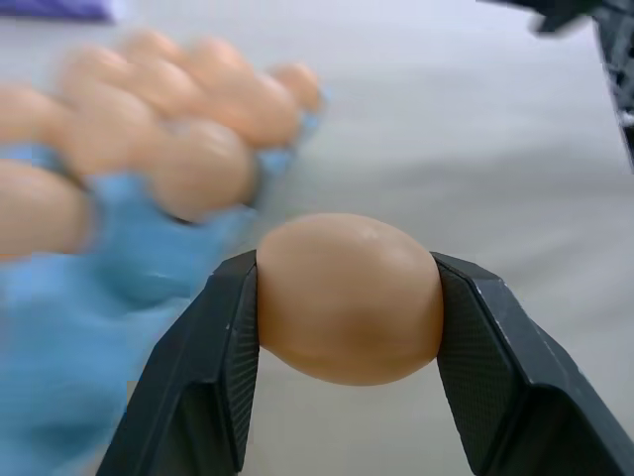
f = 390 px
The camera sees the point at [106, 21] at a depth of 37.8 centimetres.
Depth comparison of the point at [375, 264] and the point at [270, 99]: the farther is the point at [270, 99].
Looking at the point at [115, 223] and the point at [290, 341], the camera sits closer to the point at [290, 341].
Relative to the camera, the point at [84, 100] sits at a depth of 16.0 centimetres.
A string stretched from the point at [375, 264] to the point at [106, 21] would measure 42.7 centimetres.
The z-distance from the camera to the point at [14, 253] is 12.3 centimetres.
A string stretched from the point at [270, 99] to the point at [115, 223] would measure 9.0 centimetres.
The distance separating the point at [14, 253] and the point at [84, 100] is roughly 7.2 centimetres.
